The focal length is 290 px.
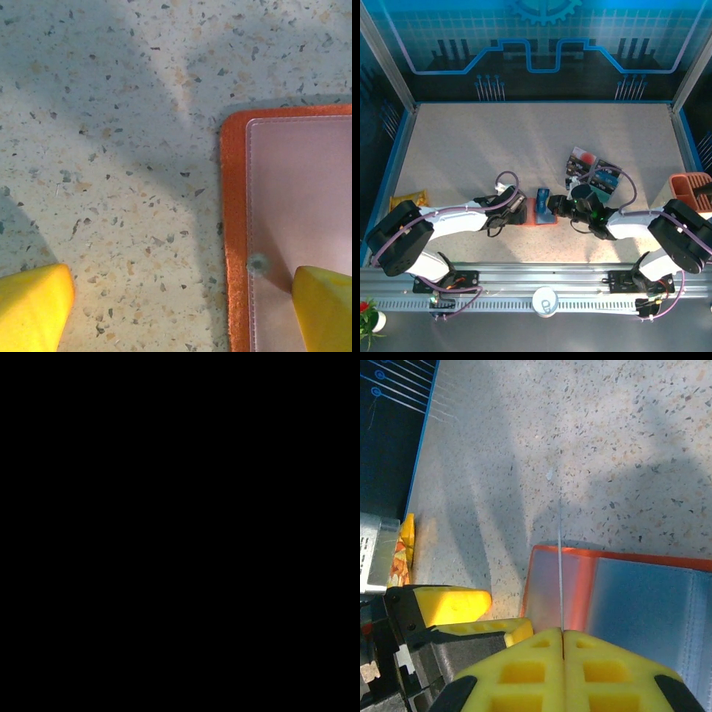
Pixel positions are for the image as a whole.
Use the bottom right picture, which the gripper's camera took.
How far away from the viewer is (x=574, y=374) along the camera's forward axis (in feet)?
0.733

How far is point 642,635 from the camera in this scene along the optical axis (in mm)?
128

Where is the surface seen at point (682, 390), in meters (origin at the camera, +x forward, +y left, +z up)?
(0.143, -0.076, 0.076)

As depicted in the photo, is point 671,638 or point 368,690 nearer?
point 671,638

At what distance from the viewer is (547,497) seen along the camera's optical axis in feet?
0.727

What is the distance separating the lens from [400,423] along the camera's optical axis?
2.086 ft

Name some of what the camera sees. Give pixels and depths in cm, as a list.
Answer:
- open card holder (655, 609): 12.5 cm

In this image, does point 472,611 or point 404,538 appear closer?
point 472,611

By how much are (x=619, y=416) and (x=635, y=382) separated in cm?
2.2

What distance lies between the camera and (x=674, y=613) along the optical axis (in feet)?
0.387

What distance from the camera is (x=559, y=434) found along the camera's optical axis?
0.225 metres

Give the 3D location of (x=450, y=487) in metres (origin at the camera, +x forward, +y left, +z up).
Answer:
(0.411, 0.119, 0.068)

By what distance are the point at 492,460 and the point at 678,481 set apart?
0.218 m

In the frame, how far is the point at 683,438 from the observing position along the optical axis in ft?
0.452

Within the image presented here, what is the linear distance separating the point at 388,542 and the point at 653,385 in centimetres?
17.3

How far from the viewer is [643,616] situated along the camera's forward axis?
129 mm

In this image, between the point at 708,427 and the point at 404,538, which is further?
the point at 404,538

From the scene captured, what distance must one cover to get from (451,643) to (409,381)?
26.43 inches
